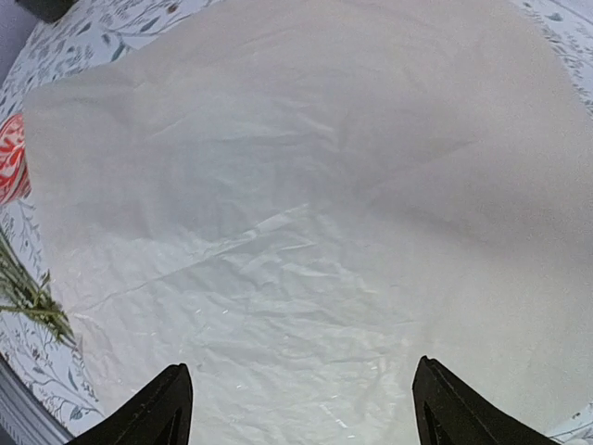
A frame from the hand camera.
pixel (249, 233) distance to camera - 247 millimetres
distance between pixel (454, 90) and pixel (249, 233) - 212 millimetres
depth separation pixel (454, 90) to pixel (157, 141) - 42 millimetres
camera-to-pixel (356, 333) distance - 224 millimetres
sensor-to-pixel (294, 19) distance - 270 millimetres
